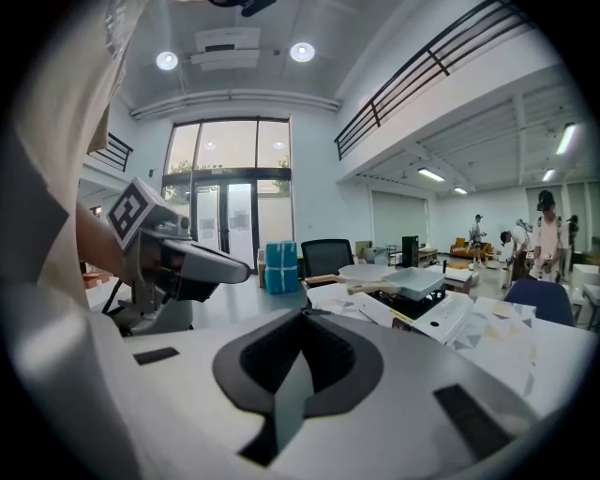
- So which is further, the point at (195, 152) or the point at (327, 115)?
- the point at (327, 115)
- Of the point at (280, 266) and the point at (256, 137), which lies nearer to the camera?
- the point at (280, 266)
- Depth reading at the point at (311, 186) (meters)?
- about 3.51 meters
- Estimate how far from the lens the point at (373, 171) is. [meters]
- about 3.47 meters
- How far from the camera would you say the point at (180, 156) is (meters)?
- about 2.93 meters
